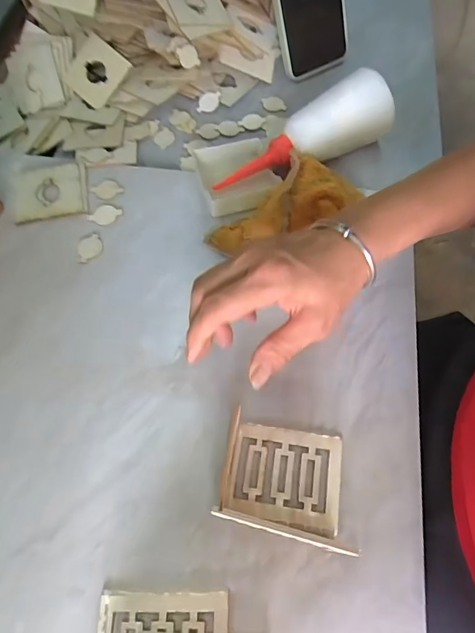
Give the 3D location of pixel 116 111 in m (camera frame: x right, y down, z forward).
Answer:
(-0.136, -0.230, 0.490)

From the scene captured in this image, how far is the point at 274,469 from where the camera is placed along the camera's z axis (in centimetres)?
30.9

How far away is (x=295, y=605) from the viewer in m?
0.27

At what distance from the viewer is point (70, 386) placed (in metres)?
0.34

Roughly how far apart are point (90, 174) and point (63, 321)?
0.16 m

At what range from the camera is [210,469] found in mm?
313

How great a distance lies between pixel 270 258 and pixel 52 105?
39.9 cm

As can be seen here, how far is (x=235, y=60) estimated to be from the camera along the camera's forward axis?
0.49m

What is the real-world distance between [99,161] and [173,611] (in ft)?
1.31

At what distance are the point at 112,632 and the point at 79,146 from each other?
1.423ft

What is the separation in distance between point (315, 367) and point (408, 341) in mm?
78

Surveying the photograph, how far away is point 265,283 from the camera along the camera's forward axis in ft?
0.84

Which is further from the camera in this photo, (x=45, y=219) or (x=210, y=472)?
(x=45, y=219)

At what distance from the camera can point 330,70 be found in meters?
0.51

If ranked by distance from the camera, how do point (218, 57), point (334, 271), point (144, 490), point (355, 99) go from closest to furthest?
point (334, 271) → point (144, 490) → point (355, 99) → point (218, 57)

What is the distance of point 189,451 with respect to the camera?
31.8 cm

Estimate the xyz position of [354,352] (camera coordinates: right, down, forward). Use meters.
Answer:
(0.092, 0.028, 0.343)

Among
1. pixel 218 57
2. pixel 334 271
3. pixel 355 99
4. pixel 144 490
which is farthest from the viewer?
pixel 218 57

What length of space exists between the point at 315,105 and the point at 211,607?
40.4 cm

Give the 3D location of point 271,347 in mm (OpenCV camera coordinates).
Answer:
(22, 19, 273)

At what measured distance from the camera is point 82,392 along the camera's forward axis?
1.115 feet

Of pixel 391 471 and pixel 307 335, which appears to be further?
pixel 391 471

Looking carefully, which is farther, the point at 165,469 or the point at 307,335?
the point at 165,469
